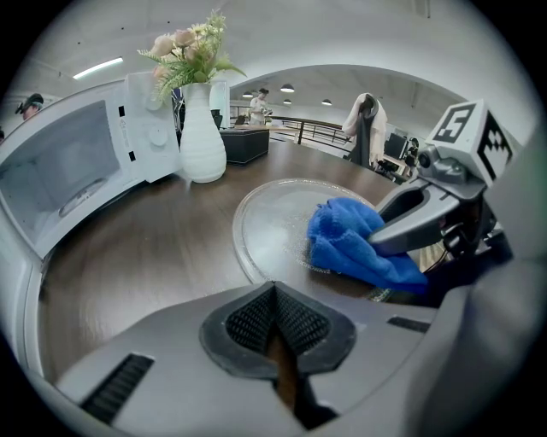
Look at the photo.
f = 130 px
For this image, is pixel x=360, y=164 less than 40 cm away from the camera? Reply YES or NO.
NO.
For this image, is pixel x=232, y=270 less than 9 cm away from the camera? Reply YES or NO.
NO.
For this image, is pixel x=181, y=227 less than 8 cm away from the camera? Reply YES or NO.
NO.
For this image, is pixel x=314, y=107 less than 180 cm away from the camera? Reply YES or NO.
NO.
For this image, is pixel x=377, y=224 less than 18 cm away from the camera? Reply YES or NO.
YES.
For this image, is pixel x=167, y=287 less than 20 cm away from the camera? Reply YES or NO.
YES.
